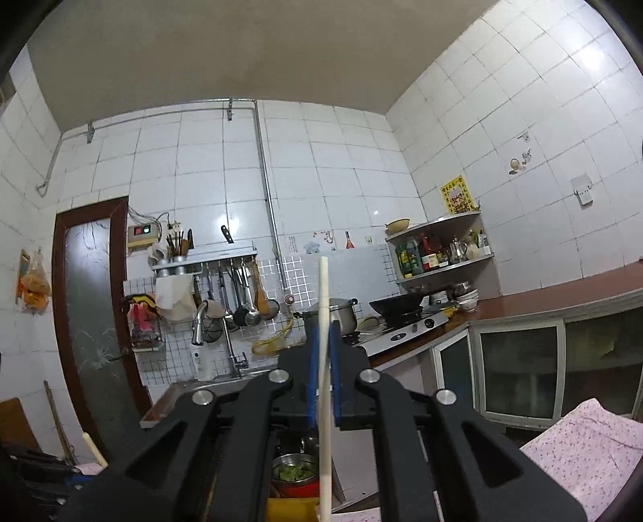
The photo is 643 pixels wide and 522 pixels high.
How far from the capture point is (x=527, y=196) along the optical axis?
1.129 meters

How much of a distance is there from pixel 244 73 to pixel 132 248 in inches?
56.70

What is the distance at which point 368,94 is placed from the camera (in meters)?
1.880

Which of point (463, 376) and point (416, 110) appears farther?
point (416, 110)

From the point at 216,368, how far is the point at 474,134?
227.8 cm

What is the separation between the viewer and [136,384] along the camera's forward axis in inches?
38.10

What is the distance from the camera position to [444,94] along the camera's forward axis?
1490mm

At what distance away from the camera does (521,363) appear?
0.850m

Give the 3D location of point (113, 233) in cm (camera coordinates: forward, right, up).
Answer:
(108.9, -125.7, 18.8)

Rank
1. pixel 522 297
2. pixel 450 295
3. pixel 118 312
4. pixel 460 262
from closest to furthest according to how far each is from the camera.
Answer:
pixel 118 312
pixel 522 297
pixel 460 262
pixel 450 295

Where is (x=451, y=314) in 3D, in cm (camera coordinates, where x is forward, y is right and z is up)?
(134.0, 78.3, -30.4)

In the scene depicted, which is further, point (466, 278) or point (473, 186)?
point (466, 278)

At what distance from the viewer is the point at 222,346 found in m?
1.200

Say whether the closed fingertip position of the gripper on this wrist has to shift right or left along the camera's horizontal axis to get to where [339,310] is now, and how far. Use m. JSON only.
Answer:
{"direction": "right", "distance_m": 0.076}

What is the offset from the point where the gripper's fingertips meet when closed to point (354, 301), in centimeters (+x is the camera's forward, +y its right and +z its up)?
(103.8, 15.3, -14.3)

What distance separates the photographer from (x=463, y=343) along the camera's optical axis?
1.092 meters

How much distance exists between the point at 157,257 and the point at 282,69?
1571 mm

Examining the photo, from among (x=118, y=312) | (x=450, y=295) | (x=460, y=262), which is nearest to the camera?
(x=118, y=312)

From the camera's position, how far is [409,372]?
1.009 m

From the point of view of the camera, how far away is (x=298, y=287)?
4.726 feet

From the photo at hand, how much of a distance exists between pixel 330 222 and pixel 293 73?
4.054 feet

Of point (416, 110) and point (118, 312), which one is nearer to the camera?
point (118, 312)

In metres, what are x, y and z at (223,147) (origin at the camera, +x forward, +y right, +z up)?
(1.477, -0.683, 0.806)

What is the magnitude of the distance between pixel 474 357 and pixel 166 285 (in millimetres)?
1628

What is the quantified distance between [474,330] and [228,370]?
1.325 metres

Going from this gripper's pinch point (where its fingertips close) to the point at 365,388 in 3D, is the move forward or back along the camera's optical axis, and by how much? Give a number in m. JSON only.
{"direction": "back", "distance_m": 0.054}

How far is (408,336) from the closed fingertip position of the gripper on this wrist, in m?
1.034
